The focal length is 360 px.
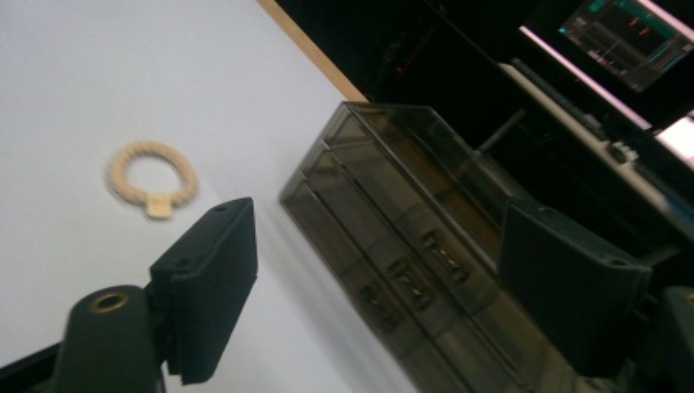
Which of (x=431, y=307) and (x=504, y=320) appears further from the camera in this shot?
(x=431, y=307)

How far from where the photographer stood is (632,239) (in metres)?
1.506

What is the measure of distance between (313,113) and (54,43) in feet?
0.780

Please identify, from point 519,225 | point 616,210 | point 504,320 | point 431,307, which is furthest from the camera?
point 616,210

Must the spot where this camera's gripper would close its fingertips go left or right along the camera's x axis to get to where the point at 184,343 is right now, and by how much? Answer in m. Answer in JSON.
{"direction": "left", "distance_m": 0.038}

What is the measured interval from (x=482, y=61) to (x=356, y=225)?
1.063m

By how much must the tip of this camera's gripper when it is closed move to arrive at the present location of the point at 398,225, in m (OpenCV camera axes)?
(0.025, 0.012, 0.118)

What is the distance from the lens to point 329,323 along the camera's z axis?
240 millimetres

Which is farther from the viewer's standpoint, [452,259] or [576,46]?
[576,46]

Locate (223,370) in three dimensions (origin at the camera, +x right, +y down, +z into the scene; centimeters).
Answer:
(-6.4, 9.2, 18.6)

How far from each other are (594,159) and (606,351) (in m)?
1.202

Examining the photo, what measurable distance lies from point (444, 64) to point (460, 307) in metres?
1.901

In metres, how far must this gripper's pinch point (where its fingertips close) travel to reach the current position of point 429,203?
0.111

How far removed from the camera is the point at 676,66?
126.7 centimetres

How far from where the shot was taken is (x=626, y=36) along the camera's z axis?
1.332m

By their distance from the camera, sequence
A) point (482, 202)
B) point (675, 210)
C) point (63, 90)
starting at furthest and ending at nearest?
1. point (675, 210)
2. point (482, 202)
3. point (63, 90)

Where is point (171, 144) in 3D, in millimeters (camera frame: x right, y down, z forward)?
(-133, -39, 268)

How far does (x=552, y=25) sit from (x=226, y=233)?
5.855 ft

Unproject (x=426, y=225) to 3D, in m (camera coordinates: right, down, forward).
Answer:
(0.049, 0.018, 0.218)

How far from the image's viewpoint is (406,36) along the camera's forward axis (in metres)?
1.973

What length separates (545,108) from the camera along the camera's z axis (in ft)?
3.536

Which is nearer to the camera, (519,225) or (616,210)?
(519,225)

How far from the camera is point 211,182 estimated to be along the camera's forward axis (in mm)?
267

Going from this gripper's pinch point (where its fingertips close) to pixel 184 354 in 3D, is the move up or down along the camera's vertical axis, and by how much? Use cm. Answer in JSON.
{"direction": "down", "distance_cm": 2.3}

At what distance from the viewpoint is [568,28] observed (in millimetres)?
1428

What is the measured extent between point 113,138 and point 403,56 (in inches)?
78.27

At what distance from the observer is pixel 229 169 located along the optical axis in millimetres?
285
